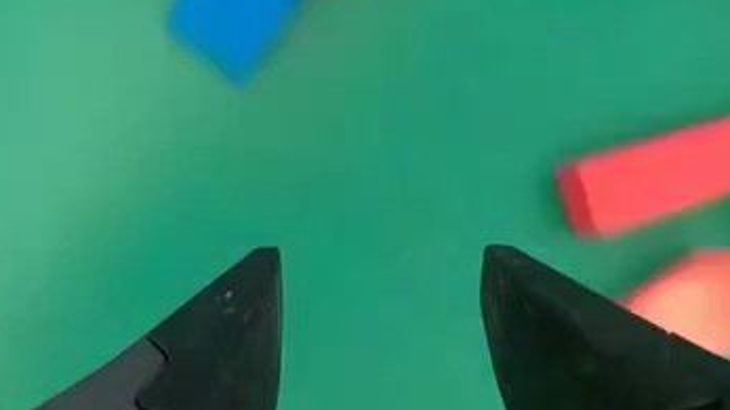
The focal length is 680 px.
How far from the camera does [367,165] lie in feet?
0.735

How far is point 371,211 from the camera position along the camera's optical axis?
22.4 cm

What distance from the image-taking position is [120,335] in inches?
7.90

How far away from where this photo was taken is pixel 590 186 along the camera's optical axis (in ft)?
0.751

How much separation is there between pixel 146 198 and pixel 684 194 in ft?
0.583

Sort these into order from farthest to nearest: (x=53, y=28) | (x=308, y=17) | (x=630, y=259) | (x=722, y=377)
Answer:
(x=630, y=259) → (x=308, y=17) → (x=53, y=28) → (x=722, y=377)

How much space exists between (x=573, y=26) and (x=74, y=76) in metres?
0.172

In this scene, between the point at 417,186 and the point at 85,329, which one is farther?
the point at 417,186

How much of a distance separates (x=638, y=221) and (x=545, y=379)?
0.538ft

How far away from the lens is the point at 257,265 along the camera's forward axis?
9.4cm

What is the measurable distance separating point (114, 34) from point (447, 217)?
12.2 cm

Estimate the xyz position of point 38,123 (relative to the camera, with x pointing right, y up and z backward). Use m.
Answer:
(-0.096, 0.024, -0.194)

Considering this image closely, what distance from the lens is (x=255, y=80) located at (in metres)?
0.213

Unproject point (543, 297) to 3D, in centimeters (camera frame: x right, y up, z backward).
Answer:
(2.1, -1.1, -8.4)

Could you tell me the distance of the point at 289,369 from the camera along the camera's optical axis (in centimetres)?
21.6

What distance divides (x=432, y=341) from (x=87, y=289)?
11.1 cm

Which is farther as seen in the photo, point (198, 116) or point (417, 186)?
point (417, 186)

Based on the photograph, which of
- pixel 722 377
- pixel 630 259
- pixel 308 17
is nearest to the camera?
pixel 722 377

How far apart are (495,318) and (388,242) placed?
127mm

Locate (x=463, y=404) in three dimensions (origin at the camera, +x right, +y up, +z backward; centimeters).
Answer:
(3.2, -6.6, -23.4)

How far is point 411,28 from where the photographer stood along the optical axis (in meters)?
0.229

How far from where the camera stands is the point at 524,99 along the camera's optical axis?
0.242 meters

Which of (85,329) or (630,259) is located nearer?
(85,329)
